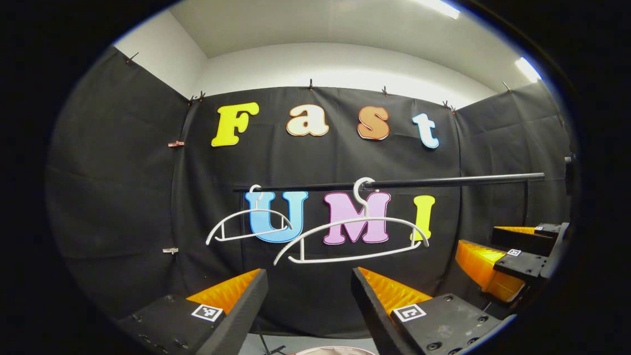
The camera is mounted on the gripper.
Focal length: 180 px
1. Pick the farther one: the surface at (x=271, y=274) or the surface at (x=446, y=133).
the surface at (x=446, y=133)
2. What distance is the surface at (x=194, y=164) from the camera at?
94.1 cm
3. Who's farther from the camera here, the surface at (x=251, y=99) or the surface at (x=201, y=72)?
the surface at (x=201, y=72)
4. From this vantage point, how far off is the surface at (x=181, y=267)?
75.5 cm
